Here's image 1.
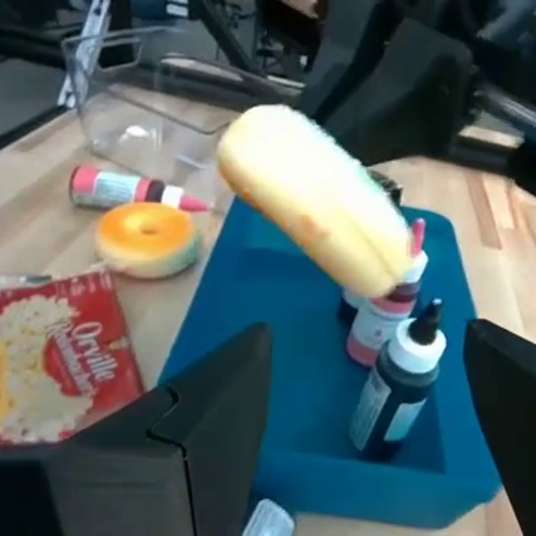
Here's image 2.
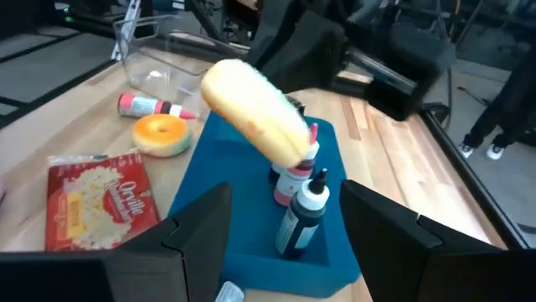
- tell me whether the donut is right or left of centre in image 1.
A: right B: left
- B
